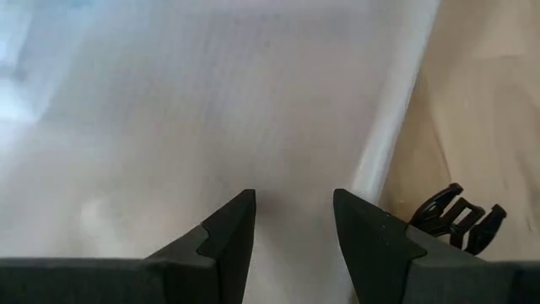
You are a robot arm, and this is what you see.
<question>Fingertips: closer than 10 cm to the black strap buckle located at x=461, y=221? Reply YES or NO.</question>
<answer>YES</answer>
